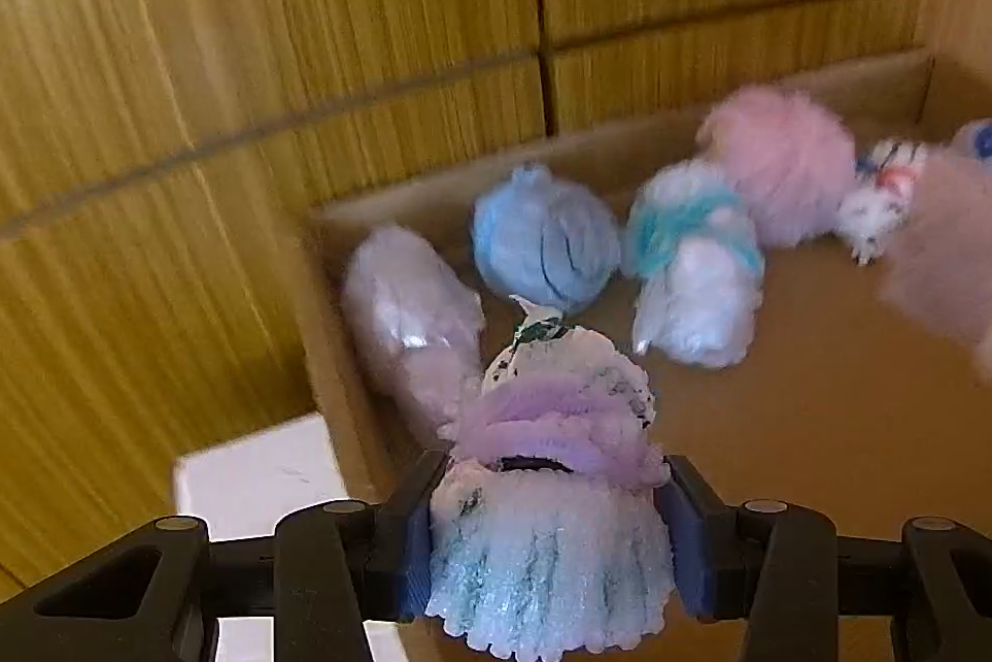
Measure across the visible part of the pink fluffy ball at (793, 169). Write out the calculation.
Physical size ≈ 6.8 cm
Edges: (742, 89), (832, 229)
Size in the image = √((832 - 742)² + (229 - 89)²) = 166 px
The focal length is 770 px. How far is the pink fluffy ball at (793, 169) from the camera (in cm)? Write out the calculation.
Distance from the camera = focal length × physical size / size in the image = 770 × 6.8 / 166 = 31.5 cm
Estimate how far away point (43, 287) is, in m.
0.244
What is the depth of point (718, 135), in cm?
29.5
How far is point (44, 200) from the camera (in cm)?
22.5
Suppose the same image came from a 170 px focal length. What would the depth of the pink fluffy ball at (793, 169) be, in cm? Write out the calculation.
Distance from the camera = focal length × physical size / size in the image = 170 × 6.8 / 166 = 7.0 cm
